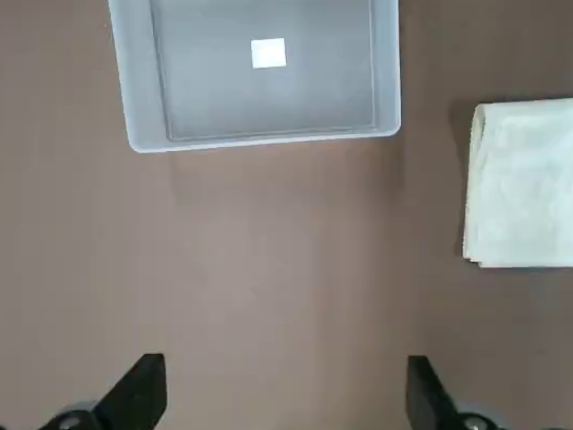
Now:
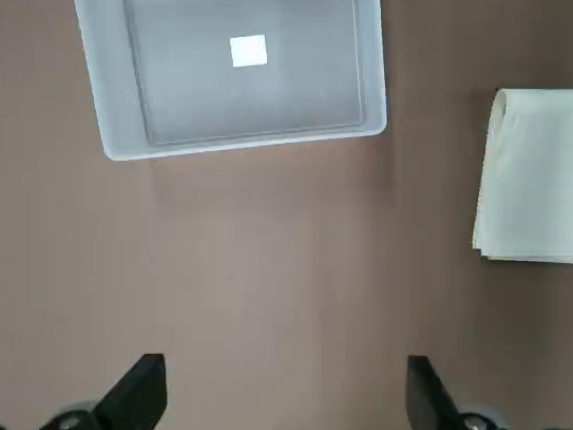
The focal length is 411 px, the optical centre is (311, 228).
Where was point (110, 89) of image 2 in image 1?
[136, 85]
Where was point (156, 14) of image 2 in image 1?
[181, 15]
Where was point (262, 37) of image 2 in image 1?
[281, 41]
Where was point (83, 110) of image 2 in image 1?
[107, 105]
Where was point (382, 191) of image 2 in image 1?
[393, 191]
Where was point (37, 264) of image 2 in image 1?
[55, 254]
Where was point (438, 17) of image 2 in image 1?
[451, 25]
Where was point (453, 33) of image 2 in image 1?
[465, 41]
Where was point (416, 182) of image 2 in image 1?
[426, 183]
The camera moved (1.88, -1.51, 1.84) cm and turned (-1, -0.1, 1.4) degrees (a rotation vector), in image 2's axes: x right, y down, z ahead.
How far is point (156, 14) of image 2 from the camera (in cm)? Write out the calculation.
In image 1: (181, 15)
Lens distortion: small
With the camera's turn undone = (181, 15) rotated by (1, 0.1, -1.4) degrees = (175, 9)
Shift in x = 175 - 156 = 19 px
Pixels from centre = 175 - 311 = -136 px
Depth = (focal length * move right - pixels from centre * move ahead) / shift = (411 * 1.88 - (-136) * 1.84) / 19 = (772.68 - (-250.24)) / 19 = 1022.92 / 19 = 53.8 cm
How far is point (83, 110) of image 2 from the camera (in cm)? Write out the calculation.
In image 1: (107, 105)
Lens distortion: small
With the camera's turn undone = (107, 105) rotated by (1, 0.1, -1.4) degrees = (104, 102)
Shift in x = 104 - 83 = 21 px
Pixels from centre = 104 - 311 = -207 px
Depth = (focal length * move right - pixels from centre * move ahead) / shift = (411 * 1.88 - (-207) * 1.84) / 21 = (772.68 - (-380.88)) / 21 = 1153.56 / 21 = 54.9 cm
